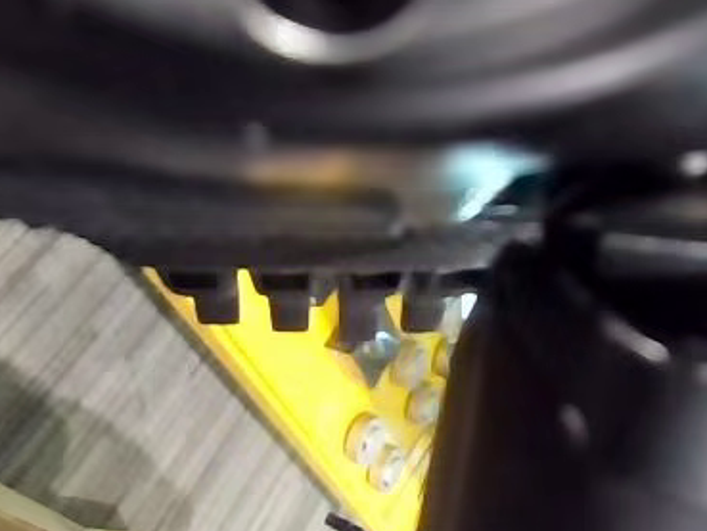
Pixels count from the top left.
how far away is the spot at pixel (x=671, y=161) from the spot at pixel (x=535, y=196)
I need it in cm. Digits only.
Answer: 1.0
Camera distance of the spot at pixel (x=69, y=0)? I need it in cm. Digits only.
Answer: 4.3
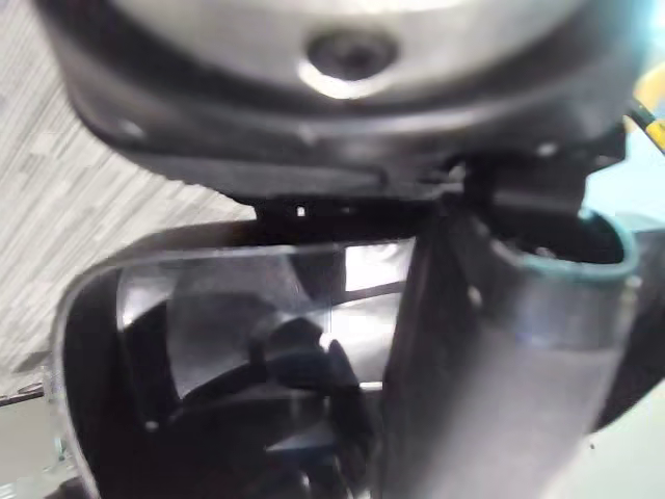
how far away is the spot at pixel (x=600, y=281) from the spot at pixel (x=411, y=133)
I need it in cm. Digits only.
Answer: 3.3
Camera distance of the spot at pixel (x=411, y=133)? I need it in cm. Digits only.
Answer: 4.6
